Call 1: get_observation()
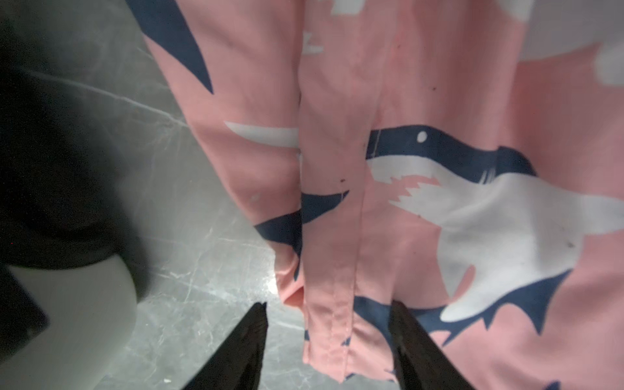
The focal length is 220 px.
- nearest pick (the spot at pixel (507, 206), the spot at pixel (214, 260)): the spot at pixel (507, 206)
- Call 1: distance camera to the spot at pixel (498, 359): 10.0cm
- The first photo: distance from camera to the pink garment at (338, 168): 8.0cm
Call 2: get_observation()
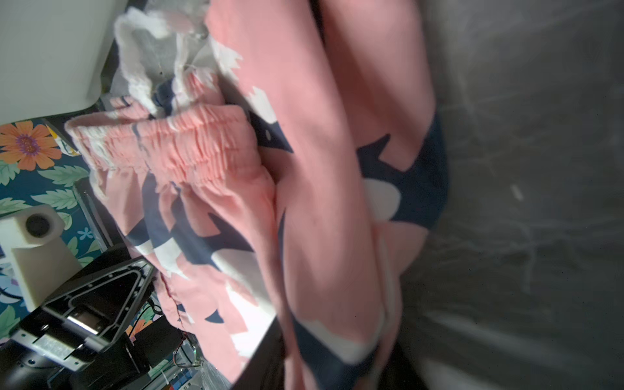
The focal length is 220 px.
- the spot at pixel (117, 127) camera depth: 11.6cm
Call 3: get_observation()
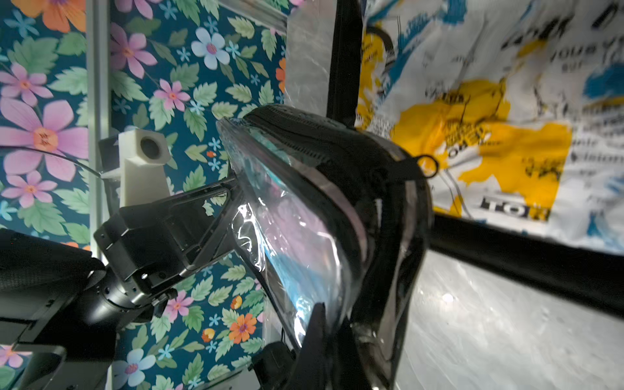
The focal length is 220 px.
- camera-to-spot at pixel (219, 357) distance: 67.7cm
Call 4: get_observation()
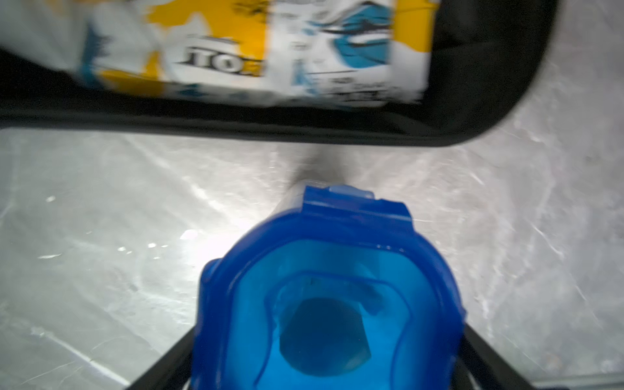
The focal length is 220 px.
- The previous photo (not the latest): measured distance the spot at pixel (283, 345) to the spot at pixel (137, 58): 66.1cm
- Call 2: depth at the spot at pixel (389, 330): 6.4cm
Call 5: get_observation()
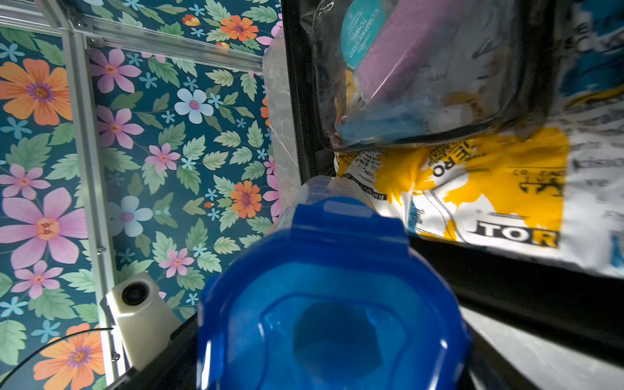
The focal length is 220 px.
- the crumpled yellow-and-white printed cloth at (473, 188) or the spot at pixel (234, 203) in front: the crumpled yellow-and-white printed cloth at (473, 188)
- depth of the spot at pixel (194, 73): 60.0cm
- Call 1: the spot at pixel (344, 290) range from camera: 9.2cm
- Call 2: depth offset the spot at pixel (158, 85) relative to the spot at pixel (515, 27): 4.3cm
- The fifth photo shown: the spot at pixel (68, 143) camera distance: 45.9cm
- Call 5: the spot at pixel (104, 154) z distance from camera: 49.0cm
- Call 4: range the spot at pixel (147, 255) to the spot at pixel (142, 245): 1.0cm
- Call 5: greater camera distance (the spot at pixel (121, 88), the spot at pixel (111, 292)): the spot at pixel (121, 88)
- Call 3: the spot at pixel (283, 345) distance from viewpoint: 43.7cm
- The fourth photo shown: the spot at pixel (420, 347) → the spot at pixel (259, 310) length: 4.9cm
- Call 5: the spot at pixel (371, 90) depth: 19.3cm
